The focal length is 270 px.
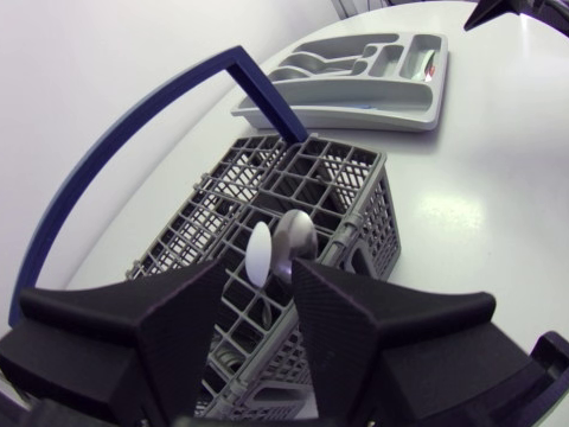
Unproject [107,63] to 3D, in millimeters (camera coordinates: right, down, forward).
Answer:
(-432, -367, 480)

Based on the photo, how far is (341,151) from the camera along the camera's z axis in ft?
0.575

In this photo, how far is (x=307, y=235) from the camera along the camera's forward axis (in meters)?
0.125

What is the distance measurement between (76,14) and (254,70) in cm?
66.1

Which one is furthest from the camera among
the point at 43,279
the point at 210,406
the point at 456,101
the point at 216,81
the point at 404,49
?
the point at 216,81

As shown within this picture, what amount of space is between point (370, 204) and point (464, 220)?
135 mm

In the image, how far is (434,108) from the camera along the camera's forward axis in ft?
0.886

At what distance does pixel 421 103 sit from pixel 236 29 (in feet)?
2.226

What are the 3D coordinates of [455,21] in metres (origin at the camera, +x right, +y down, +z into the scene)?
(0.433, -0.442, 0.424)

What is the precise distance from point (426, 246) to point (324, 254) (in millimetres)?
147

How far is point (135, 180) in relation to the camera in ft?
2.052

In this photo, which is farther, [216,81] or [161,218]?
[216,81]

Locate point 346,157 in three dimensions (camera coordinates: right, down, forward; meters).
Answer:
(0.042, -0.037, 0.175)

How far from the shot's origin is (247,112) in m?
0.440

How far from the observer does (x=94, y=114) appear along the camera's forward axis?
49.9 cm

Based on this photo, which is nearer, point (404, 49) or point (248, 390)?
point (248, 390)

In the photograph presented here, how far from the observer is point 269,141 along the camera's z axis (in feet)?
0.716

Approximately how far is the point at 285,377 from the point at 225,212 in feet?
0.392

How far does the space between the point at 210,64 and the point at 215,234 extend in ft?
0.351

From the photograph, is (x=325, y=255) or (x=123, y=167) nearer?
(x=325, y=255)

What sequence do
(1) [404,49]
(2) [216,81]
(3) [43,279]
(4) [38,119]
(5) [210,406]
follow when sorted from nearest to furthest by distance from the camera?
(5) [210,406], (1) [404,49], (4) [38,119], (3) [43,279], (2) [216,81]

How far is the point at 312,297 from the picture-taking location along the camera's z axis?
86mm

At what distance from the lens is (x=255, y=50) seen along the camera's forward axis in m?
0.782
